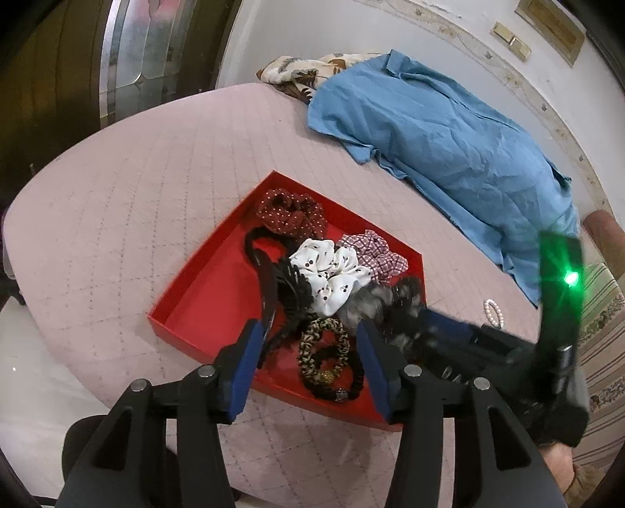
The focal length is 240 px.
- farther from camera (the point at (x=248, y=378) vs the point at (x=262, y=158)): the point at (x=262, y=158)
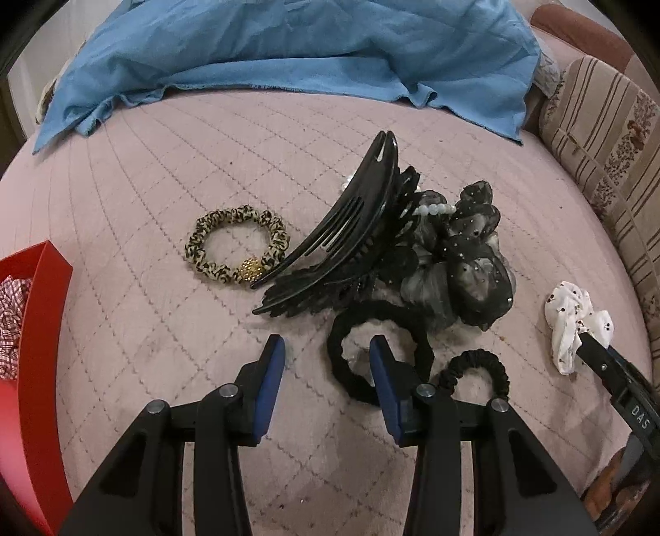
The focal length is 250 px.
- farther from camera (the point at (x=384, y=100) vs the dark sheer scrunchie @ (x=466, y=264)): the point at (x=384, y=100)
